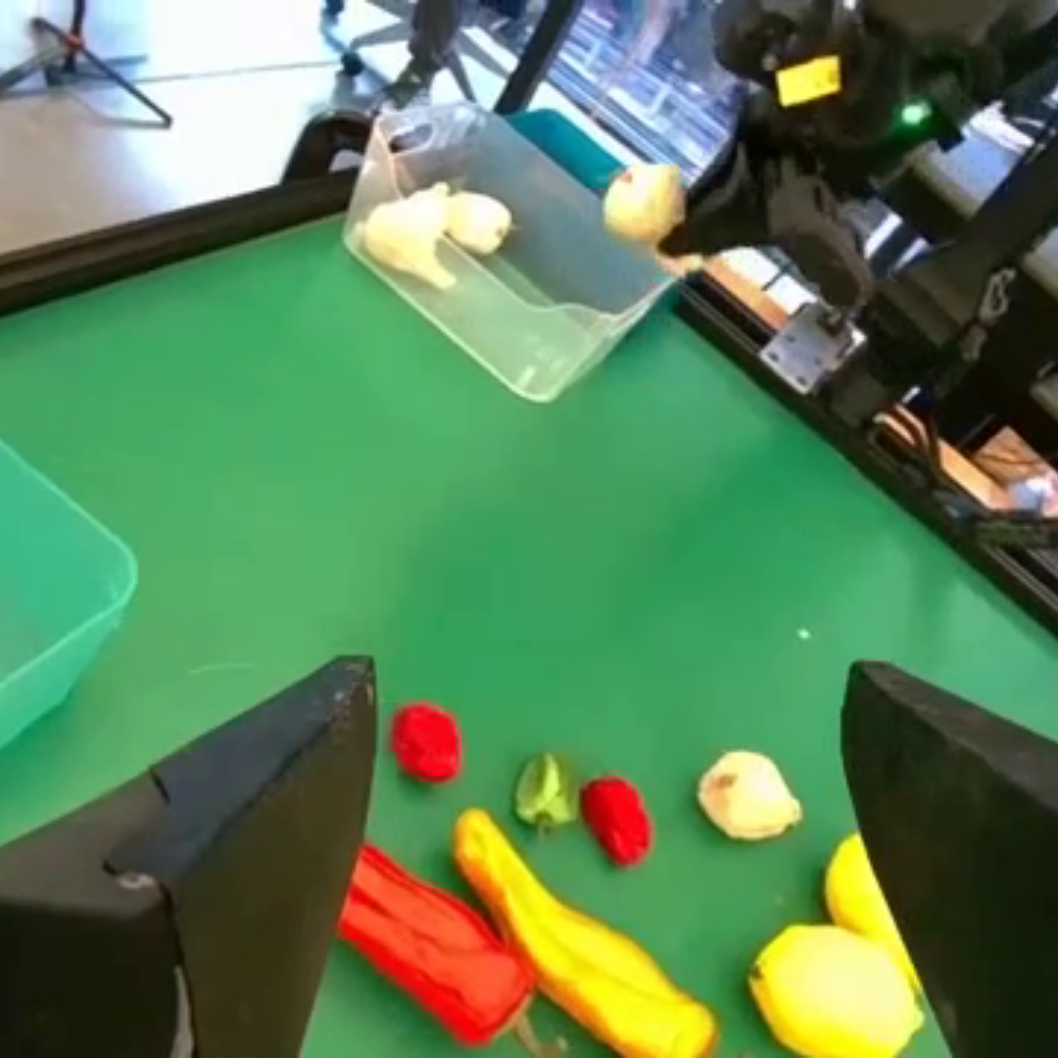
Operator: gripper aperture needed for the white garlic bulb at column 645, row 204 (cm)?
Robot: 4.2
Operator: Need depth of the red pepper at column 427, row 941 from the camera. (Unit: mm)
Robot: 323
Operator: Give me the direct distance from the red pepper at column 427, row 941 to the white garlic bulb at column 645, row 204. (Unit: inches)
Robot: 14.6
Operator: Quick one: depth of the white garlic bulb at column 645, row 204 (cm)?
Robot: 49.5
